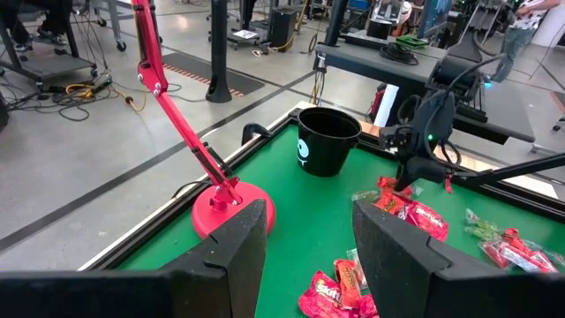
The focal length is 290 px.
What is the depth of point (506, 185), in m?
0.709
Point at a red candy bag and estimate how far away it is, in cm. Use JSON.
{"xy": [320, 299], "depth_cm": 41.1}
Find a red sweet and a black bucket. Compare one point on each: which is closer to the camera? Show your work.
Red sweet: at (346, 276), depth ≈ 43.5 cm
Black bucket: at (316, 141), depth ≈ 60.5 cm
Compare the depths: 43.5 < 60.5
Closer to the camera: red sweet
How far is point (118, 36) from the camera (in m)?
3.514
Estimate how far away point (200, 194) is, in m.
0.528
